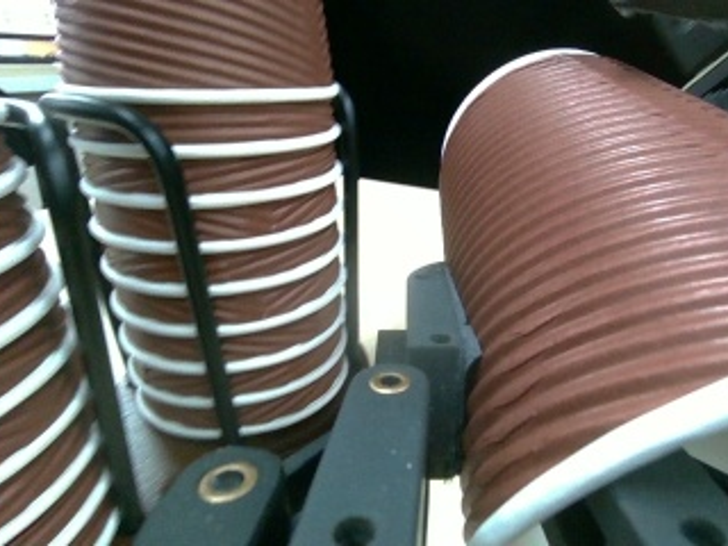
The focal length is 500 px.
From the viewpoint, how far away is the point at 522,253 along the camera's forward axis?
0.262 ft

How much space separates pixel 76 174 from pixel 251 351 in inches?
3.08

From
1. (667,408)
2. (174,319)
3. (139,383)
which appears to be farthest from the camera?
(139,383)

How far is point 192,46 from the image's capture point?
136 millimetres

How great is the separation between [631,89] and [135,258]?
0.147 metres

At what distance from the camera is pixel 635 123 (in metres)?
0.085

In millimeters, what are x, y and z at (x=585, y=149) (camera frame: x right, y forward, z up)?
(40, 85, 22)

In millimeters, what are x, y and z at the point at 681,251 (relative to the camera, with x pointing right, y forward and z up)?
(42, 61, 3)

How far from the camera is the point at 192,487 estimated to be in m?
0.060

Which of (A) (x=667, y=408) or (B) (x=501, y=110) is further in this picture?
(B) (x=501, y=110)

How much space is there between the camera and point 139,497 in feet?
0.510

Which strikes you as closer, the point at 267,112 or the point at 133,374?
the point at 267,112

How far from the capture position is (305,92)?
0.155 m

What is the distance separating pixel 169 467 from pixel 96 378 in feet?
0.204

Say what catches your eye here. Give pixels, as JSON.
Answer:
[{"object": "black wire holder", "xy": [185, 249]}]

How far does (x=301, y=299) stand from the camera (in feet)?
0.575

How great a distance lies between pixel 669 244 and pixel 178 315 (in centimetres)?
14.4

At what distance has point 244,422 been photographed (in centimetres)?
18.3
